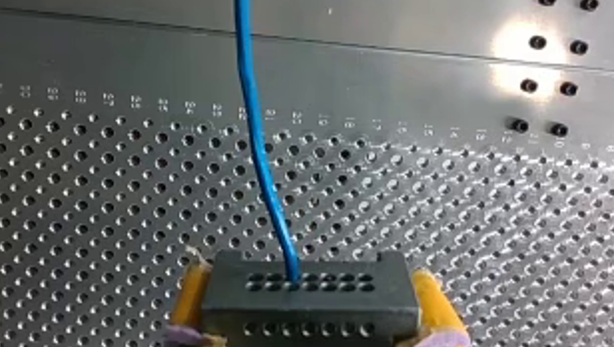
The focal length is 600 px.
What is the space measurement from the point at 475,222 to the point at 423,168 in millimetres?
62

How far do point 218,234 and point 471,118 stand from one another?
21.4cm

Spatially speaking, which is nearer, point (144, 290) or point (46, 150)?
point (46, 150)

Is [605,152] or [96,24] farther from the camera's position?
[605,152]

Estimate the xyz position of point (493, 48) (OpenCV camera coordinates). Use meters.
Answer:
(0.134, -0.090, 0.438)

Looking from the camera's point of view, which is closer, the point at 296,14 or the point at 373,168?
the point at 296,14

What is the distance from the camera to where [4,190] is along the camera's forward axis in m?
0.462

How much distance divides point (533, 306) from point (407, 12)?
0.260 m

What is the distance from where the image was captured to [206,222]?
47.1cm

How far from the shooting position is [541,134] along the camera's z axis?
456mm

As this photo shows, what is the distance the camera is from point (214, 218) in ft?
1.555

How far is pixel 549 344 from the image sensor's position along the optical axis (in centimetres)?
50.6

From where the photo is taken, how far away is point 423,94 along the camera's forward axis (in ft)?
1.465

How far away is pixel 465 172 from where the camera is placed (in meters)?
0.463

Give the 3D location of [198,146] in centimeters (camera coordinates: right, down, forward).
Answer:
(-8.2, -2.0, 45.5)

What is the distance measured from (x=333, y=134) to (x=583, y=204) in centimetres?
20.4

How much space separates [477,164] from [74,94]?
307mm

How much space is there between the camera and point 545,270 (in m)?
0.487

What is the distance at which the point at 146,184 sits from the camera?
0.462 m

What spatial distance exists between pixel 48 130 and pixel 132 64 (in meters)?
0.082

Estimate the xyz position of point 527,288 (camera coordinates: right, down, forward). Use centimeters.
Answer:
(18.1, 9.4, 49.3)
